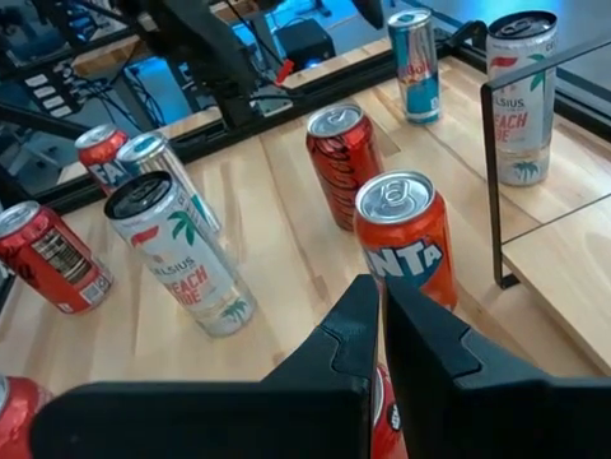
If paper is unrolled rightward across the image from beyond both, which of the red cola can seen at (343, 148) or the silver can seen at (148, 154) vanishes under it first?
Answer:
The silver can.
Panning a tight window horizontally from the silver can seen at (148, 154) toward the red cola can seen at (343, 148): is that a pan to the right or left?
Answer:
Right.
